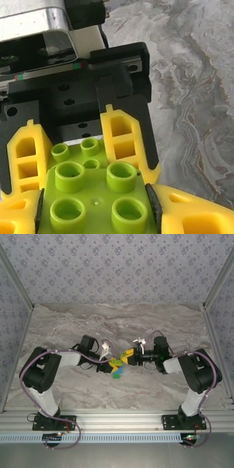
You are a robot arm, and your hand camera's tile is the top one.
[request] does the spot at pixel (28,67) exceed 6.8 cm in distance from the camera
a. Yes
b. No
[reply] a
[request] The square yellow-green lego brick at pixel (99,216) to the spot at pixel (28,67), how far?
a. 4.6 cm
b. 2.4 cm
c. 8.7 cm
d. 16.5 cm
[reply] c
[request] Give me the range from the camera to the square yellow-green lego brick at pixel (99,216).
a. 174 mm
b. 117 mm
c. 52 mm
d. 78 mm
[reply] d
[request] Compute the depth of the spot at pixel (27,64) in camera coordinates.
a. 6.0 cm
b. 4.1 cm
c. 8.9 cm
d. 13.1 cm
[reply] d
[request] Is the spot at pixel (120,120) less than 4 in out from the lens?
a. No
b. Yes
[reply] a
